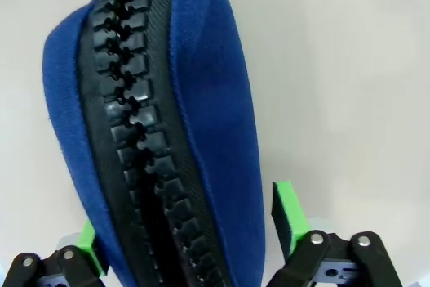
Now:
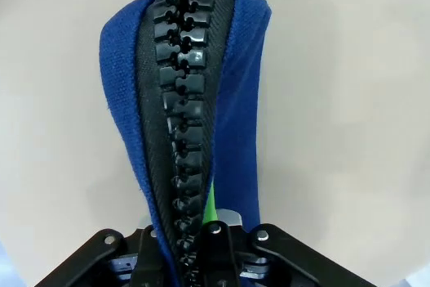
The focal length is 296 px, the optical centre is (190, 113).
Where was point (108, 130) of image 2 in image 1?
hidden
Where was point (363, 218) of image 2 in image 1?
[379, 221]
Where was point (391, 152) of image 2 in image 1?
[409, 151]
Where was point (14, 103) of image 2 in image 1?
out of view
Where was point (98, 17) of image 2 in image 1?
hidden
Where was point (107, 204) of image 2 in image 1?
hidden
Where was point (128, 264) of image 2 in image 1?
on the gripper
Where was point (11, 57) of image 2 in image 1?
out of view
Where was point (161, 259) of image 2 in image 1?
on the gripper
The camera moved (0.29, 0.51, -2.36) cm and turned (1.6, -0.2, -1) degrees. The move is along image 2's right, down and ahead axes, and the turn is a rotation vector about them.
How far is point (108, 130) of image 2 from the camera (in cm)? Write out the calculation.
Same point in image 1: hidden, so can't triangulate
Depth: about 21.0 cm
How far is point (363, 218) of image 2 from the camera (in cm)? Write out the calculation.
Same point in image 1: (379, 221)
Lens distortion: too large to triangulate
Depth: about 22.1 cm
